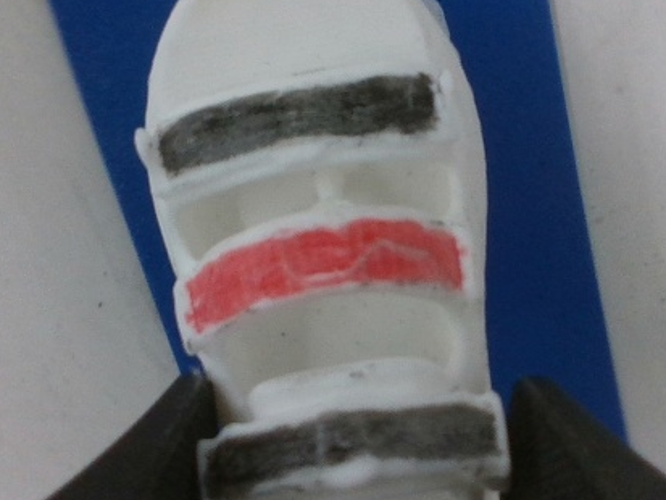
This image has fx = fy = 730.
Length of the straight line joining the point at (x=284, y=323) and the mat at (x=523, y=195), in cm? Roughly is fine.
9 cm.

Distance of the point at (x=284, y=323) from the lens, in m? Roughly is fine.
0.10 m.

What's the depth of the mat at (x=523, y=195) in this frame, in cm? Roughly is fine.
16 cm.

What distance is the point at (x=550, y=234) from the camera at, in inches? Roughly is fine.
7 in.

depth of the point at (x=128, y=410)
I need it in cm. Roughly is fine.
16 cm.

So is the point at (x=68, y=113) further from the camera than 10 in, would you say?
No.

